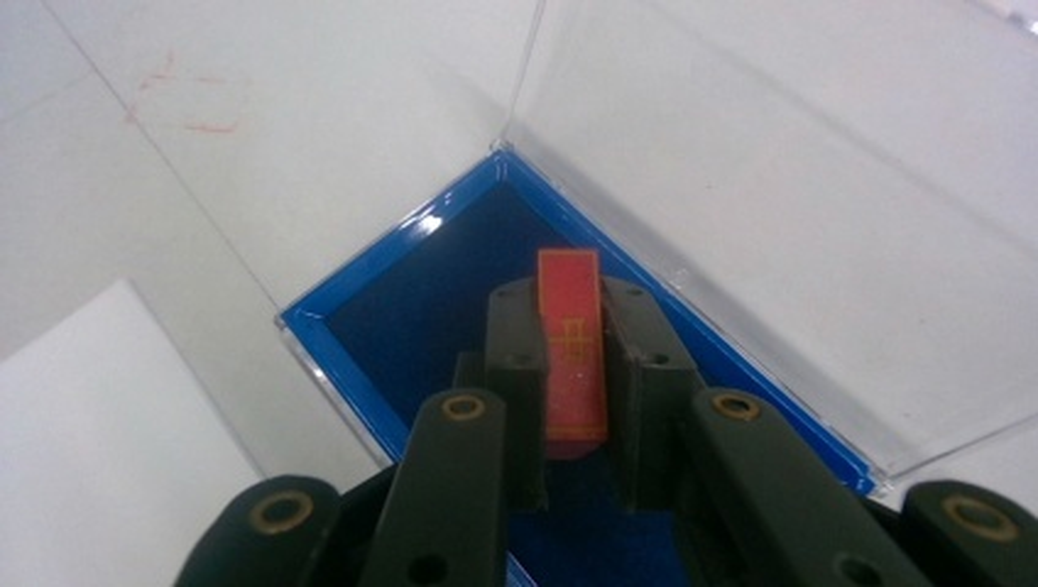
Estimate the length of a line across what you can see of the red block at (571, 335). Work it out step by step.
Actual span ≈ 3.7 cm
Edges: (567, 251), (578, 457)
Span in the image = √((578 − 567)² + (457 − 251)²) = 206 px
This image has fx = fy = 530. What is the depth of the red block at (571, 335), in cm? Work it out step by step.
Depth = focal length × actual span / span in the image = 530 × 3.7 / 206 = 9.5 cm
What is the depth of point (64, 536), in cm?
13.9
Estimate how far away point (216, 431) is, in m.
0.149
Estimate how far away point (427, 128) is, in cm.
18.9
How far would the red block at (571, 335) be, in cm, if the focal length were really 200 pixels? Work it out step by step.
Depth = focal length × actual span / span in the image = 200 × 3.7 / 206 = 3.6 cm
